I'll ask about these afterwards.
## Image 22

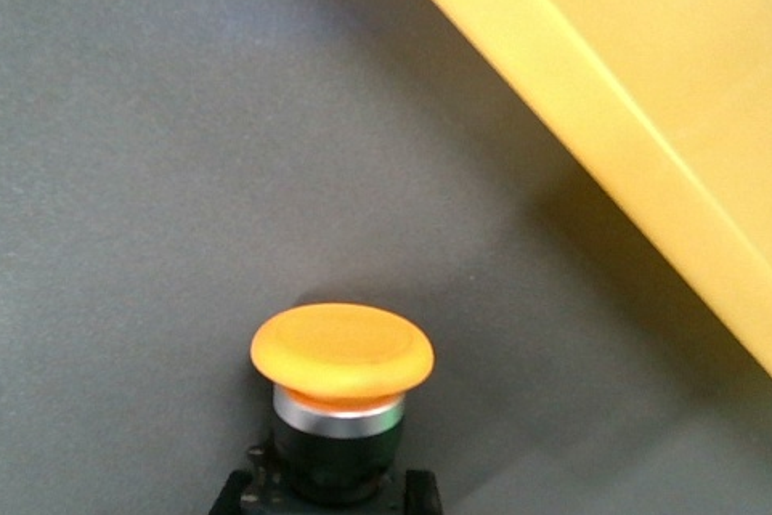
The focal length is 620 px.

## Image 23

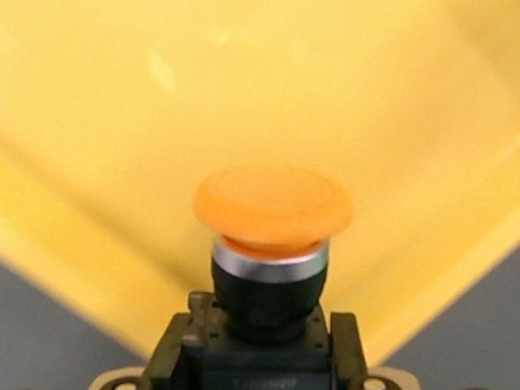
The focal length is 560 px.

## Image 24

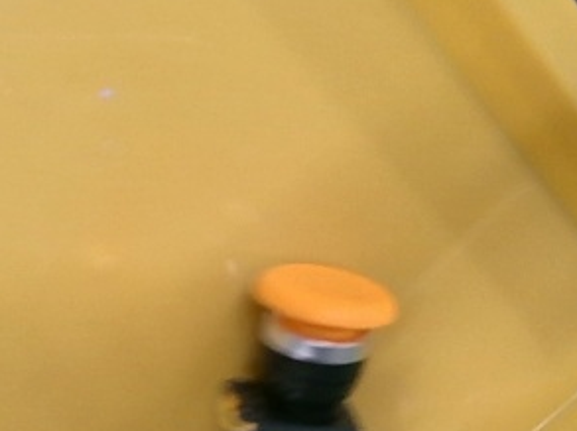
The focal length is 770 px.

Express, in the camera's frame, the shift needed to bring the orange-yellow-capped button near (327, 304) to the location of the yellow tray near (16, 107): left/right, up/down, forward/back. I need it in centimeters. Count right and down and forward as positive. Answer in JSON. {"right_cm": -8.5, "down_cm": -5.5, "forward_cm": 0.4}
